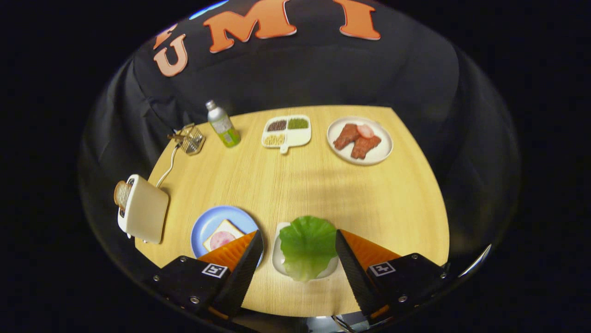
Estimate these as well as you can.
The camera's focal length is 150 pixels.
Estimate the distance from the camera to point <294, 141>. Measure in centimetres. Roughly is fine. Answer in JSON.
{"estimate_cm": 47}
Is the small white tray near <278, 259> less than 39 centimetres from the camera? Answer in JSON.
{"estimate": true}
When you look at this photo, can you tell me which of the two, point <350, 167> or point <182, 174>, is positioned farther away from the camera that took it? Answer in JSON.
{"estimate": "point <182, 174>"}
Give an estimate of the distance between point <175, 200> and point <182, 174>. Measure in centimetres. Roughly is fine. Answer in JSON.
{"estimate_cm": 14}
Depth reading at point <277, 72> (centimetres)? Roughly is fine. Answer in JSON.
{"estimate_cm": 49}
So how far away from us is point <185, 105> in this picture (centimetres)? Roughly is fine. Answer in JSON.
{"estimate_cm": 70}
How far would I have to move to get from point <350, 167> to the small white tray near <278, 259> in a straight line (centimetres)? Roughly is fine. Answer in JSON.
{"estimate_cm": 32}
